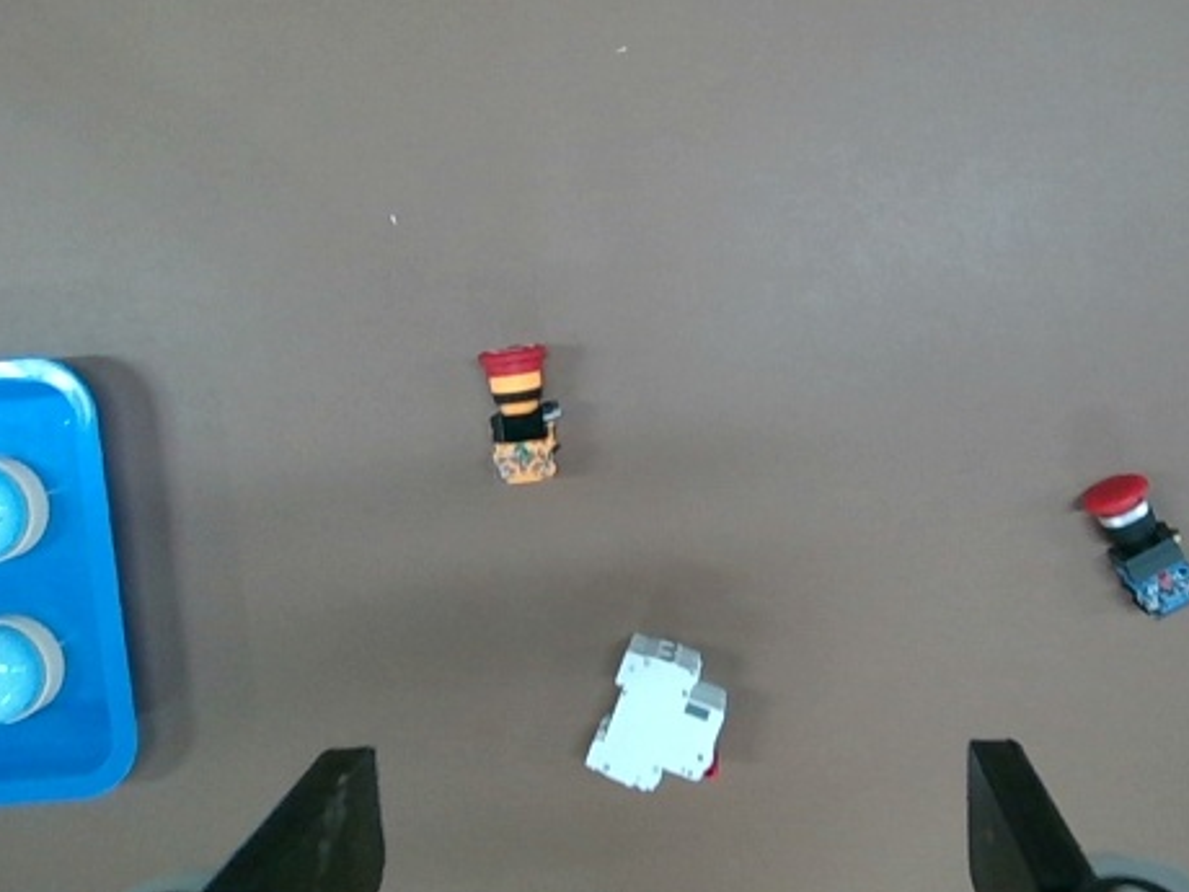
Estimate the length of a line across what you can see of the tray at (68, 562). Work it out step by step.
Actual size: about 26.3 cm
Edges: (24, 360), (24, 802)
Size in pixels = 802 - 360 = 442 px
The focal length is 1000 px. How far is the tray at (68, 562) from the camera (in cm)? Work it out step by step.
Depth = focal length * actual size / size in pixels = 1000 * 26.3 / 442 = 59.5 cm
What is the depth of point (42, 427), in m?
0.602
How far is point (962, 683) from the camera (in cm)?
60.5
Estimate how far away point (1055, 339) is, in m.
0.586
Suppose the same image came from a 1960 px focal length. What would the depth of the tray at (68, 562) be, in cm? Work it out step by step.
Depth = focal length * actual size / size in pixels = 1960 * 26.3 / 442 = 116.6 cm
